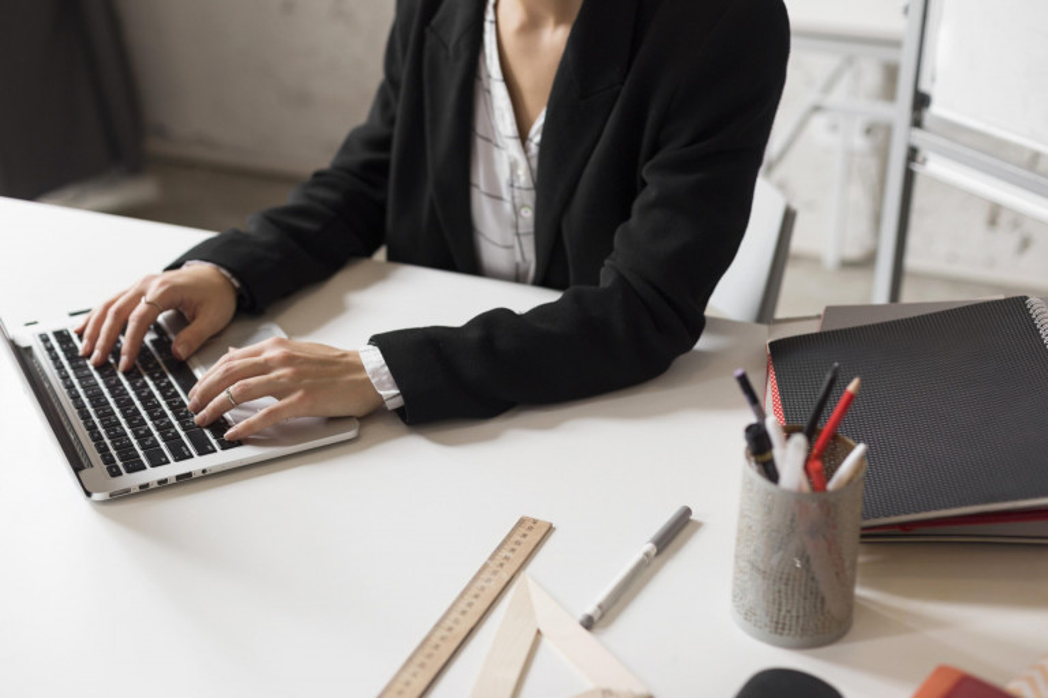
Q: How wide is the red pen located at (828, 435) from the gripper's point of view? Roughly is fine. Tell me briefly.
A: Around 1 cm, I'd say.
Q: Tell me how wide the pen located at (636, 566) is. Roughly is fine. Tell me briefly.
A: That'd be about 1 cm.
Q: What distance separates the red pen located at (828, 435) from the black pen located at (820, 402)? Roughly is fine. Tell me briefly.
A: I get 4 cm.
